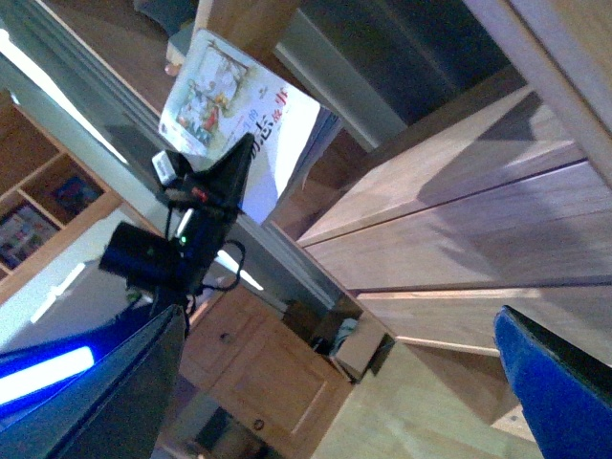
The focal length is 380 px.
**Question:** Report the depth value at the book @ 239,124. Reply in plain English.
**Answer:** Seen from the camera, the book @ 239,124 lies at a depth of 0.396 meters.

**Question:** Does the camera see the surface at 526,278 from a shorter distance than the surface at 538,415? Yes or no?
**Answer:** no

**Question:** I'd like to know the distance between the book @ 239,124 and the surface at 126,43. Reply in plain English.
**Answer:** As the crow flies, the book @ 239,124 to the surface at 126,43 is 0.446 meters.

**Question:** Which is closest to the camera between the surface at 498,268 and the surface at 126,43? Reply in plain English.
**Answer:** Looking at the surface at 498,268 and the surface at 126,43, what sits nearer the lens is the surface at 498,268.

